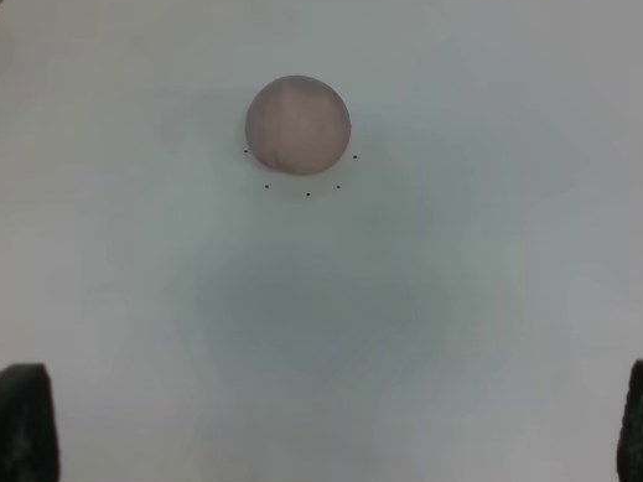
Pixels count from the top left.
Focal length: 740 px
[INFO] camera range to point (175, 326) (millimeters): 442
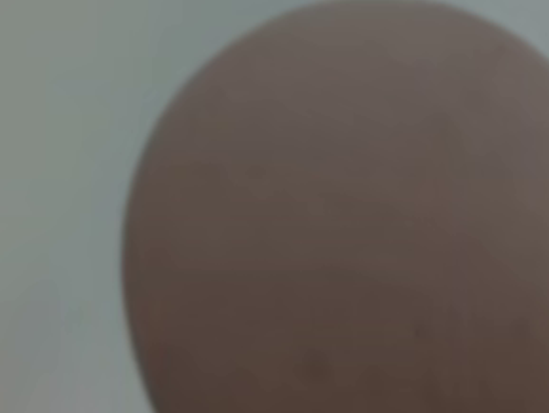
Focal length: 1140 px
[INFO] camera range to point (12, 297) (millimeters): 324
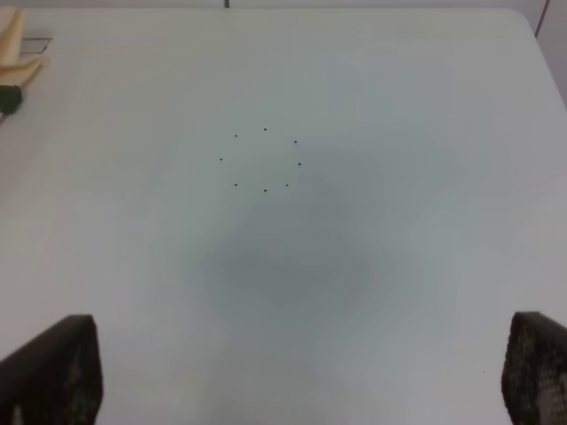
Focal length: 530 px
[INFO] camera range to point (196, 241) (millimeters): 466
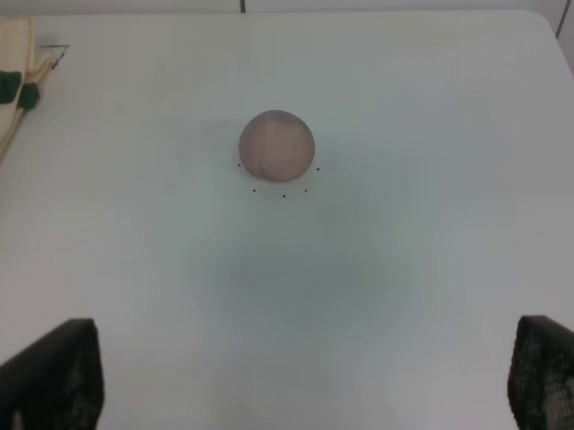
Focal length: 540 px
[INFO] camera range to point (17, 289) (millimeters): 455
